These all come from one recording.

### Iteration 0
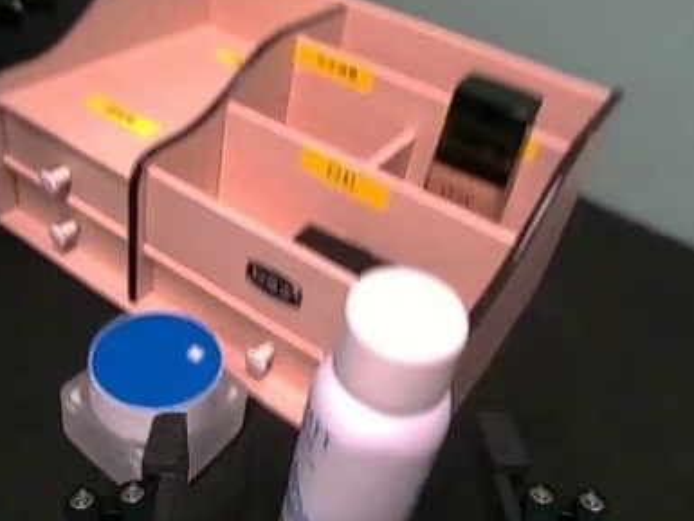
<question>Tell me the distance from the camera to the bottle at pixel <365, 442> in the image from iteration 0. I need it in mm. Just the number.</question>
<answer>207</answer>

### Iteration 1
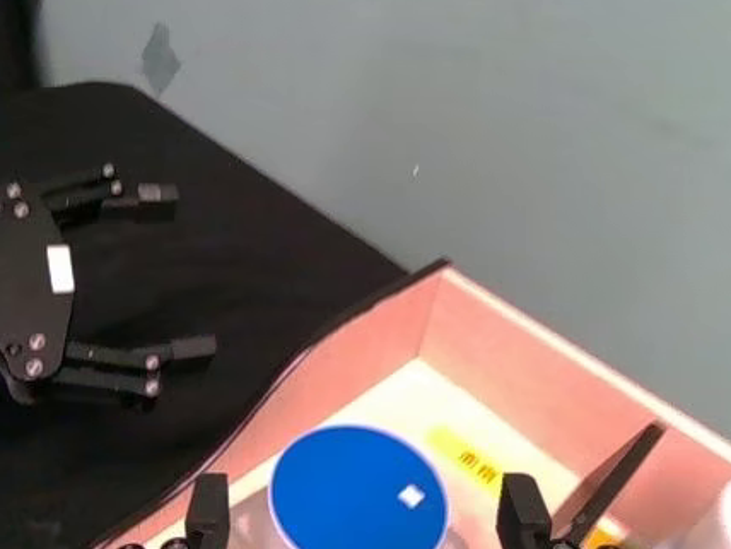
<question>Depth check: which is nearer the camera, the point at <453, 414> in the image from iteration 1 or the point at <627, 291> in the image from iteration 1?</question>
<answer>point at <453, 414> in the image from iteration 1</answer>
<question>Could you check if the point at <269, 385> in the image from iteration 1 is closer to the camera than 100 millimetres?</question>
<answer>no</answer>
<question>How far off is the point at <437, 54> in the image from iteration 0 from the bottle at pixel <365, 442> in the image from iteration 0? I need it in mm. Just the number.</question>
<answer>264</answer>
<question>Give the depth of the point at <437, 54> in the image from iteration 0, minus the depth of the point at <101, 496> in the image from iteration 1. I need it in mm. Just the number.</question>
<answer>73</answer>
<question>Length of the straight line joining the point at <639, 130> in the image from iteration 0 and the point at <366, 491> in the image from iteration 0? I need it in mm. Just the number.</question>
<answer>405</answer>
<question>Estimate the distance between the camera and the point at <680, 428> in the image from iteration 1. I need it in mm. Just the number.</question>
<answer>249</answer>
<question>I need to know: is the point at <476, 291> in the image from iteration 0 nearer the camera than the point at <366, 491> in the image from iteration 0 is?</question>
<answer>no</answer>
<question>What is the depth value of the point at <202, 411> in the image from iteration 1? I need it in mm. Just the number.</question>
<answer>388</answer>
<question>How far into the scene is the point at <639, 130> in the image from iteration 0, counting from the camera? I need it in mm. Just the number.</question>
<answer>527</answer>
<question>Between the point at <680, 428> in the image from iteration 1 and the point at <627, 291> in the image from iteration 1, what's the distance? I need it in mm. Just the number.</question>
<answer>188</answer>
